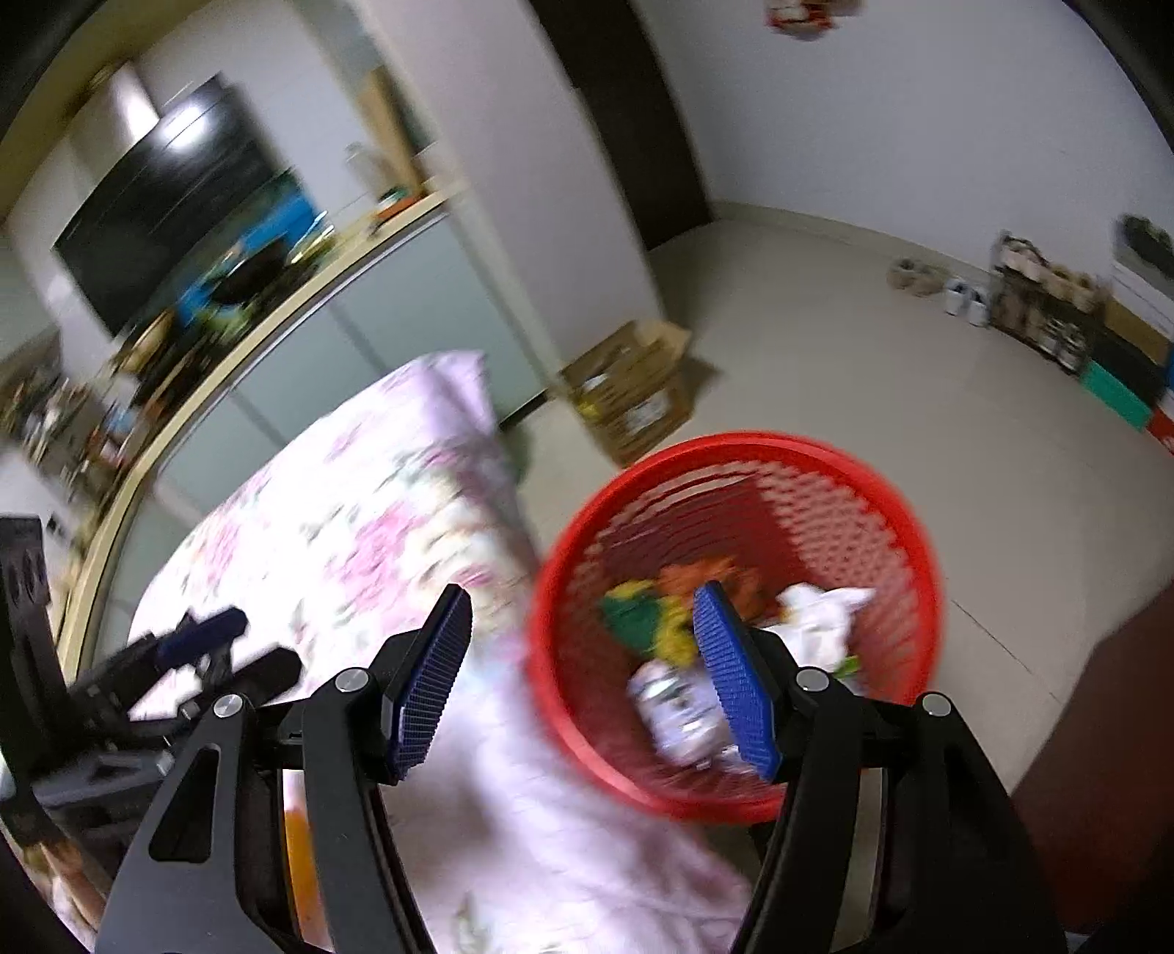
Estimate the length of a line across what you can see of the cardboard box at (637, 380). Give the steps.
Physical size ≈ 30.5 cm
Edges: (606, 337), (674, 431)
Size in pixels = √((674 - 606)² + (431 - 337)²) = 116 px
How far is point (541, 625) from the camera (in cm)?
22.4
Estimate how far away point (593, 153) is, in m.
0.828
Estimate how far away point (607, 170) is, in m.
0.868
